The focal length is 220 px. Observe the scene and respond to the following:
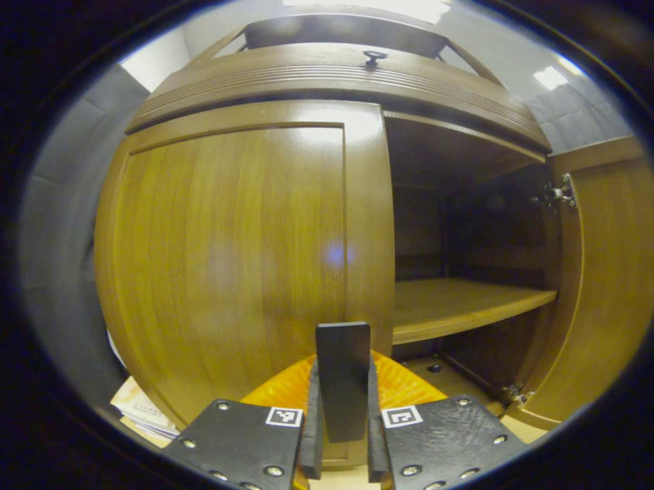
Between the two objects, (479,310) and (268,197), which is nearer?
(268,197)

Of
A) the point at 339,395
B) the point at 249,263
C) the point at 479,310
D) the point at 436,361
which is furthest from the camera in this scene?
the point at 436,361

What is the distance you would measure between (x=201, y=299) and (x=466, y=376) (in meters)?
0.562

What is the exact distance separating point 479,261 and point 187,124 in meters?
0.534

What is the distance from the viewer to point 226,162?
0.135 m

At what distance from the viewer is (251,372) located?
0.124m

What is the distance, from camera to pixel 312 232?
0.133 metres

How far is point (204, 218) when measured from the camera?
130 millimetres

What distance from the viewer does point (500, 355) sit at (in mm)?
270

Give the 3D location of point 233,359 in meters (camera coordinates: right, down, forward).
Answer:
(-0.068, 0.092, 0.125)

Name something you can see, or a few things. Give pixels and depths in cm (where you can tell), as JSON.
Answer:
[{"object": "wooden shoe cabinet", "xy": [341, 74]}, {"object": "small dark knob", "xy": [374, 57]}, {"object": "shelf", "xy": [456, 307], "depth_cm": 22.7}]

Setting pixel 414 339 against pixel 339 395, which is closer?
pixel 339 395

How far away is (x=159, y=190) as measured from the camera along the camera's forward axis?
0.425 ft

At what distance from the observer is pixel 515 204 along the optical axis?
270 millimetres

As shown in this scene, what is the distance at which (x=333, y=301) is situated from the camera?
13.1cm

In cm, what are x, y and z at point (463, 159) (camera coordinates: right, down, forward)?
(18.8, -13.7, 23.9)

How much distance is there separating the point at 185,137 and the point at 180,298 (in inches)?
5.71

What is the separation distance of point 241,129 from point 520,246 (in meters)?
0.429
